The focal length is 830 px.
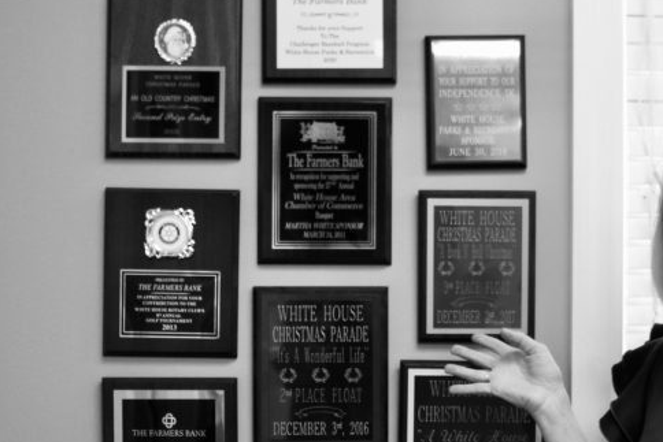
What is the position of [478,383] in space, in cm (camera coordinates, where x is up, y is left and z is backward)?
(-30, -27, -147)

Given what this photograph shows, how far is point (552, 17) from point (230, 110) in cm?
66

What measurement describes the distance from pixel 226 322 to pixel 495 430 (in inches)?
22.4

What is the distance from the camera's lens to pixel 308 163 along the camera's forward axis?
1.66 m

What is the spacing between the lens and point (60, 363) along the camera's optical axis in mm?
1675

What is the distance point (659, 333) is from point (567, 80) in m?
0.53

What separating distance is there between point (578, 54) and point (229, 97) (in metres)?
0.69

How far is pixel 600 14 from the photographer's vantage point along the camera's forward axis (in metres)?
1.62

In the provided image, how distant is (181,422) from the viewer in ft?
5.34

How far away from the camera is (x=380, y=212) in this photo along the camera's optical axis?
5.38ft

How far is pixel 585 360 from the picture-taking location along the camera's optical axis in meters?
1.55

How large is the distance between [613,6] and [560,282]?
0.55 meters

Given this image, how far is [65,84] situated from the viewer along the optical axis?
173cm

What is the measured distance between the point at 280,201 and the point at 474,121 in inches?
16.3

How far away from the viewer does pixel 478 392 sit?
4.74ft

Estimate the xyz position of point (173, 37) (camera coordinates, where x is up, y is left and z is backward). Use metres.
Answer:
(0.35, 0.30, -1.71)

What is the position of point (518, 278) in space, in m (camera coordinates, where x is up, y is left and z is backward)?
(-0.11, -0.37, -1.60)

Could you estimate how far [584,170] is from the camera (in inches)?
63.0
